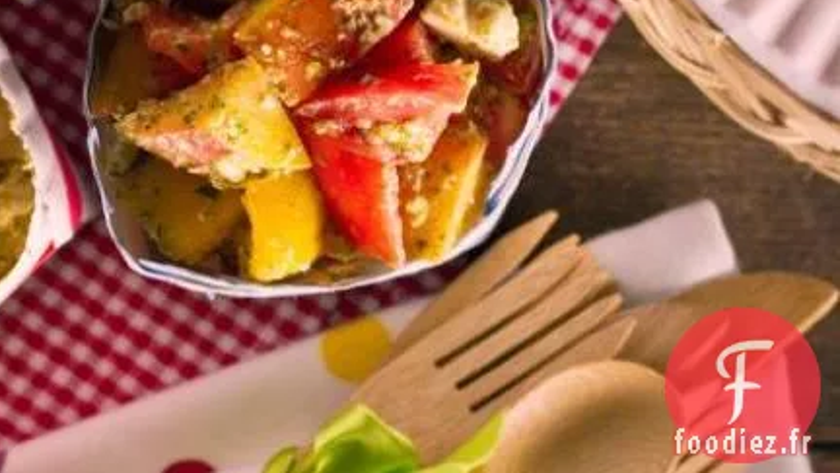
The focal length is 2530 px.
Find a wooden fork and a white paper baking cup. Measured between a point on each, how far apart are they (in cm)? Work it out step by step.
Wooden fork: pixel (500, 349), depth ≈ 61.1 cm
White paper baking cup: pixel (376, 269), depth ≈ 57.3 cm
Difference in the image plane ≈ 3.9 cm
Depth difference = 61.1 − 57.3 = 3.8 cm
Distance = √(difference in the image plane² + depth difference²) = √(3.9² + 3.8²) = 5.4 cm
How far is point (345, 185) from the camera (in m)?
0.555
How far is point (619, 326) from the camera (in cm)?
61.4
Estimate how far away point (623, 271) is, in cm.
62.7
